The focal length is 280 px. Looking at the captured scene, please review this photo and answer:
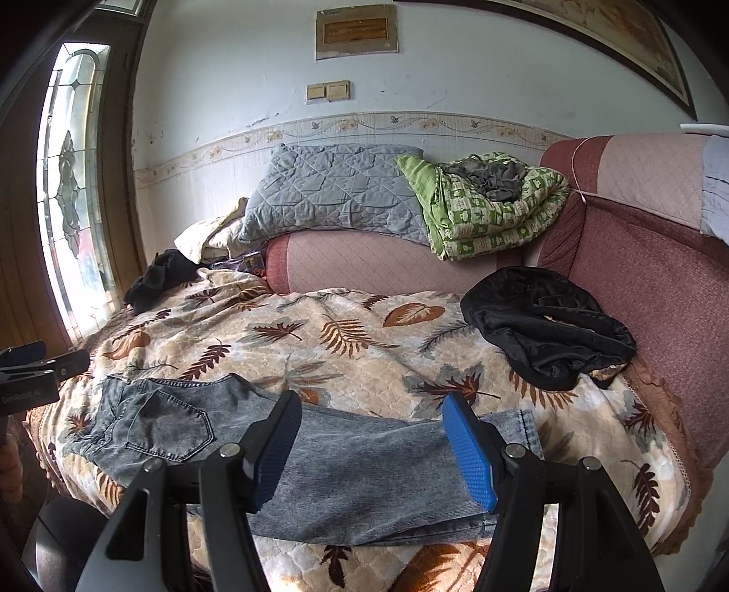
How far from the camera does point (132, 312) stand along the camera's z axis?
695mm

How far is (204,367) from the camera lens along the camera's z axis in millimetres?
482

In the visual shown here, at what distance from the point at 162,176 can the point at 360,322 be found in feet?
4.32

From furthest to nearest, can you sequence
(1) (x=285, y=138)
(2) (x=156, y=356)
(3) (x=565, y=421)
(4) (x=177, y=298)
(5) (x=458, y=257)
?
(1) (x=285, y=138), (4) (x=177, y=298), (5) (x=458, y=257), (2) (x=156, y=356), (3) (x=565, y=421)

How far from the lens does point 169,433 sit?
0.29m

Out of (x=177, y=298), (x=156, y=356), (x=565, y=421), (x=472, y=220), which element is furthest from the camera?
(x=177, y=298)

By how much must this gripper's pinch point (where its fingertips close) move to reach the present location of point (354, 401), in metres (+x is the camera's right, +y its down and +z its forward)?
(-0.024, 0.085, 0.286)

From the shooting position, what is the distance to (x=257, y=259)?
2.800 feet

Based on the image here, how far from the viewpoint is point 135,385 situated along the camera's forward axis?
1.128 feet

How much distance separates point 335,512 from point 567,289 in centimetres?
68.7

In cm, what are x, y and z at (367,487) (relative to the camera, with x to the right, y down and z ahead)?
(-0.2, 17.8, 26.3)

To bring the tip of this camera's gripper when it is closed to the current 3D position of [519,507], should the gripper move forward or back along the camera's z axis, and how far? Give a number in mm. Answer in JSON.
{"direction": "back", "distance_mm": 76}

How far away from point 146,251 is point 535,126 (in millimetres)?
1915

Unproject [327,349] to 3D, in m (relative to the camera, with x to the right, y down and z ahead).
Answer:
(-0.083, 0.054, 0.543)

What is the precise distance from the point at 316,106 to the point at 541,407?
117.8cm

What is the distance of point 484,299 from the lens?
0.62 metres

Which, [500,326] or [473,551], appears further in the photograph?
[500,326]

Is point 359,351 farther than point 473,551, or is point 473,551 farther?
point 359,351

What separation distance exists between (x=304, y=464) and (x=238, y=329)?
1.453 feet

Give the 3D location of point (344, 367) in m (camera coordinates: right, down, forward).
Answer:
(-0.045, 0.081, 0.492)

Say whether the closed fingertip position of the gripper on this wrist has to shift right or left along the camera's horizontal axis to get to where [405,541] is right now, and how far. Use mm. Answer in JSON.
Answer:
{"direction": "right", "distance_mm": 33}

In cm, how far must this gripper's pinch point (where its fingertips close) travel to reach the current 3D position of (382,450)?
19.0

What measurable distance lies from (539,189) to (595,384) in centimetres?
53.5

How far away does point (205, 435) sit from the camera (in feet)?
1.02

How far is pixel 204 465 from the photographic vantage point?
0.07 metres

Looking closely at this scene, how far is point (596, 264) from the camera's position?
23.34 inches
